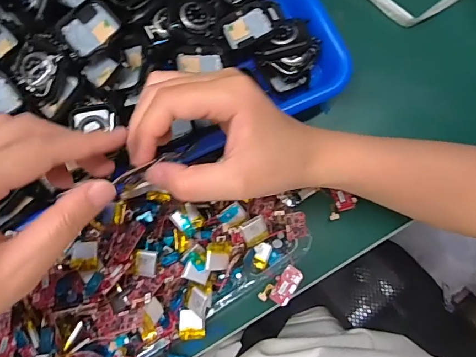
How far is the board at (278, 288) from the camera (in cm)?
31.8
